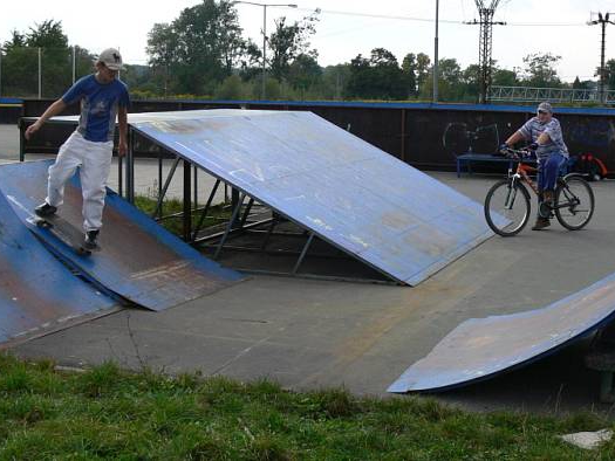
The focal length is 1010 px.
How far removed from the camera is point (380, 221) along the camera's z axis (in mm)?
11230

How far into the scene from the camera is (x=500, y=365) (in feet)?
19.4

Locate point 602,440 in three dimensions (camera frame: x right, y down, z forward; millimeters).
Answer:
(1453, 1036, 4924)

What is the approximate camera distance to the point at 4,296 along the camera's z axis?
758cm

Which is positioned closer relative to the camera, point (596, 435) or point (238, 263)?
point (596, 435)

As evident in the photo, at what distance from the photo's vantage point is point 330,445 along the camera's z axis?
16.1ft

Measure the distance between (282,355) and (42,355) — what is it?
1600mm

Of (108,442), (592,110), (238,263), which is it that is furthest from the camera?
(592,110)

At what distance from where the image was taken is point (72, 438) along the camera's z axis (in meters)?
4.88

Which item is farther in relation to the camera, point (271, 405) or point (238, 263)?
point (238, 263)

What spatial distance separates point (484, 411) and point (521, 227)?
26.2 ft

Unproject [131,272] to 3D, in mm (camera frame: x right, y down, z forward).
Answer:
(-1534, 364, 8965)

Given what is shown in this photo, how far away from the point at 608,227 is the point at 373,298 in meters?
6.41

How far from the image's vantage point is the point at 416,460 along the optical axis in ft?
15.4

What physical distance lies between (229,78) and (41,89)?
52.8ft

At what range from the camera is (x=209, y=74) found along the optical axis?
254ft

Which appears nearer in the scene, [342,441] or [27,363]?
[342,441]

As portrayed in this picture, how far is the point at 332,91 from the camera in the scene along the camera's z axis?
2724 inches

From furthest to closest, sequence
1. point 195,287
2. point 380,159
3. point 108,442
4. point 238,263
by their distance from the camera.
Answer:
point 380,159 → point 238,263 → point 195,287 → point 108,442

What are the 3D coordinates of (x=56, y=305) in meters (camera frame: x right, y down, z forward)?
(-1.91, 0.58, 7.87)

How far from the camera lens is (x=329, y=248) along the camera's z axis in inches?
475

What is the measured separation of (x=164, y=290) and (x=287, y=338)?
175 centimetres

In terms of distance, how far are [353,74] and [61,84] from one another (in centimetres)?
2633
